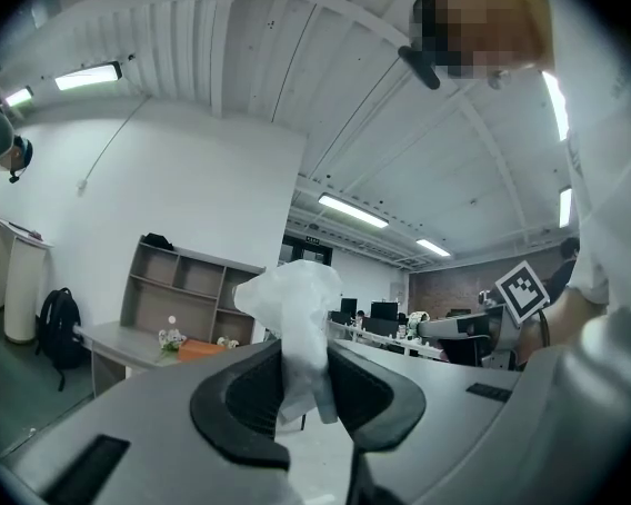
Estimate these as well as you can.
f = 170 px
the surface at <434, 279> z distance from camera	458 cm
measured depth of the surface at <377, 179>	224 cm
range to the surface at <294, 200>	301 cm
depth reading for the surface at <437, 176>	189 cm
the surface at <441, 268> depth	442 cm
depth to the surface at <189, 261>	98 cm
